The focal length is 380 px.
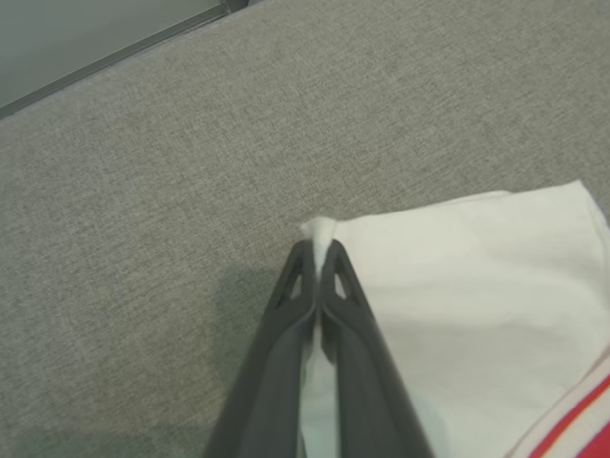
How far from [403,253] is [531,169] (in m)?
0.072

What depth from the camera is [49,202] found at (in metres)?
0.147

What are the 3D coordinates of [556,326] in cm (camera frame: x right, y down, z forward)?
(9.1, 3.5, 13.2)

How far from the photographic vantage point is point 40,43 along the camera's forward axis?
40.4cm

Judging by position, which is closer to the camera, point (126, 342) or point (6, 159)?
point (126, 342)

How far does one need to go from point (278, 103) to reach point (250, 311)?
89mm

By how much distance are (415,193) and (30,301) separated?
152mm

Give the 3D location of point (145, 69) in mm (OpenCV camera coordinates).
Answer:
(-72, -72, 168)

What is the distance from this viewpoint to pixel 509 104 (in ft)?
0.540

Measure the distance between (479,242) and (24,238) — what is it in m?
0.174

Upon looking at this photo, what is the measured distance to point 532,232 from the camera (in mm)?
139

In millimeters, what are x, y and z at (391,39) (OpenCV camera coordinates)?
(41, -90, 175)

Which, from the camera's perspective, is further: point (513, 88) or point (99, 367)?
point (513, 88)

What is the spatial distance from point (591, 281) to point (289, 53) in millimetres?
156

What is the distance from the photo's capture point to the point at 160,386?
5.03 inches

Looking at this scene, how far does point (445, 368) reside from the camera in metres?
0.131

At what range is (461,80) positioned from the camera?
0.167 metres

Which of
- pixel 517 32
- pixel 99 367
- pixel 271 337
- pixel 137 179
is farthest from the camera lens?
pixel 517 32

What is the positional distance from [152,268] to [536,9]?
22.0cm

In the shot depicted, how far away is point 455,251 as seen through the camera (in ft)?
0.451

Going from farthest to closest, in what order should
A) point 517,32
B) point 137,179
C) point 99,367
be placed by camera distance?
point 517,32
point 137,179
point 99,367

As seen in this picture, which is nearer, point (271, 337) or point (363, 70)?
point (271, 337)

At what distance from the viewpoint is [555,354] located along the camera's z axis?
131 mm
